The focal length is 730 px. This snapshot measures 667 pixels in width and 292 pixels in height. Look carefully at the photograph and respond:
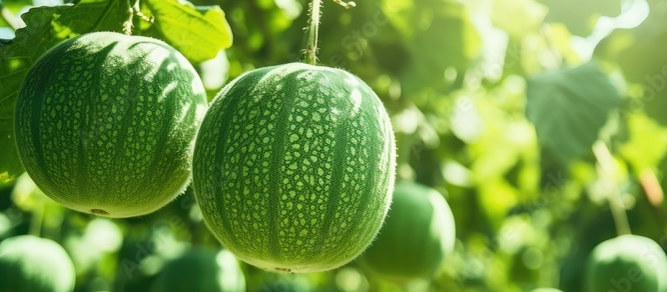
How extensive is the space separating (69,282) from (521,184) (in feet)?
10.2

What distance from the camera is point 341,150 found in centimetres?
131

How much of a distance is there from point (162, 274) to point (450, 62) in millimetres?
1796

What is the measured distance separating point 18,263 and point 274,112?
225 cm

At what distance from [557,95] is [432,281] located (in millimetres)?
3664

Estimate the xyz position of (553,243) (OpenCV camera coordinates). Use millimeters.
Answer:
(2163, 958, 6997)

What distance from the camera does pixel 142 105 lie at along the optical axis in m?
1.41

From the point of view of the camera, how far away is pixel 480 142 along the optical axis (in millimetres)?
4744

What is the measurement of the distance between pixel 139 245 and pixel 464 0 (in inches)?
108

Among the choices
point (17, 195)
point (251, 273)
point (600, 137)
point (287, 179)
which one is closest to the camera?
point (287, 179)

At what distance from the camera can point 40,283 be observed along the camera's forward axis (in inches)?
121

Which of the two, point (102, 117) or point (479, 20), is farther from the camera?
point (479, 20)

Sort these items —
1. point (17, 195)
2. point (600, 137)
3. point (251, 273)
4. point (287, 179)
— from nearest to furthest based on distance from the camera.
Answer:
point (287, 179) < point (600, 137) < point (17, 195) < point (251, 273)

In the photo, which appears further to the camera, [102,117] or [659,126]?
[659,126]

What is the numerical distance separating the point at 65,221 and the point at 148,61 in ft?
10.8

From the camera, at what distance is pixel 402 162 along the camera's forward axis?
3.32 m

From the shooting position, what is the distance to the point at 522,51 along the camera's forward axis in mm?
4060

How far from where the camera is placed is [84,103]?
140cm

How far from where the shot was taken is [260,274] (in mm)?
4912

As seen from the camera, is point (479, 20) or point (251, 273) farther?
point (251, 273)

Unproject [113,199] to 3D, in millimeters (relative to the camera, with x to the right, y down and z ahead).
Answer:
(-424, 104, 1454)

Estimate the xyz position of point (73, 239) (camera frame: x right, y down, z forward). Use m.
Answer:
(-1.55, 0.56, 4.52)

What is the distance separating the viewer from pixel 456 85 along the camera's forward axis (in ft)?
11.3
